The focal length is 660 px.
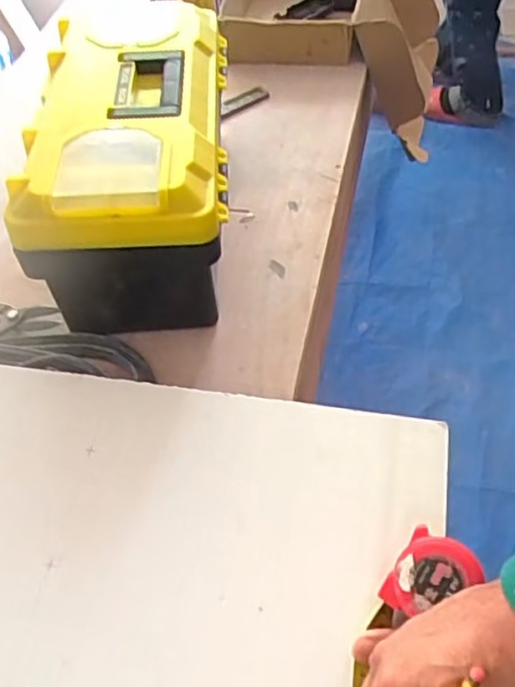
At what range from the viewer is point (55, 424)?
1.917ft

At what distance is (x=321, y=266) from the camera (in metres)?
0.779

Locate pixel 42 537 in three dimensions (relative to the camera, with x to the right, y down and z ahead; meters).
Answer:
(-0.174, 0.157, 0.529)

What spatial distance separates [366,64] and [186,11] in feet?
1.144

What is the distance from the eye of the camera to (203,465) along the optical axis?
0.556 meters

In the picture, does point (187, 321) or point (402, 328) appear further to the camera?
point (402, 328)

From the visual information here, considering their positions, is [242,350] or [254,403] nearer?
[254,403]

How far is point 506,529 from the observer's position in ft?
4.128

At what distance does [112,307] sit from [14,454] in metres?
0.183

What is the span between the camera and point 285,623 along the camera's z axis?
0.482 meters

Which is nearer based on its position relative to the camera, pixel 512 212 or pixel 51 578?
pixel 51 578

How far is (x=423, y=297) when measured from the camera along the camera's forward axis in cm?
161.0

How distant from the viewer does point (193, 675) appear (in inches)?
18.33

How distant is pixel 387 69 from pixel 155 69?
457mm

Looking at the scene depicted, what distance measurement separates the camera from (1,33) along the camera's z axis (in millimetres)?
2055

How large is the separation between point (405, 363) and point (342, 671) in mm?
1113

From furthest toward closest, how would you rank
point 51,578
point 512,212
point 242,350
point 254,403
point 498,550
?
1. point 512,212
2. point 498,550
3. point 242,350
4. point 254,403
5. point 51,578

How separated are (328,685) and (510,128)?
72.87 inches

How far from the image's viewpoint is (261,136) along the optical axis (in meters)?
0.927

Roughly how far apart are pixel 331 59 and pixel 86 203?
59.4cm

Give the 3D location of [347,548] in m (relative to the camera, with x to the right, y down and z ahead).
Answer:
(0.069, 0.157, 0.509)

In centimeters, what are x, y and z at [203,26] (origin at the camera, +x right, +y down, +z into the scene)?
(-6.5, -37.5, 77.8)

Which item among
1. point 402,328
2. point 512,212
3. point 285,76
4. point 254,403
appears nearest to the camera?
point 254,403
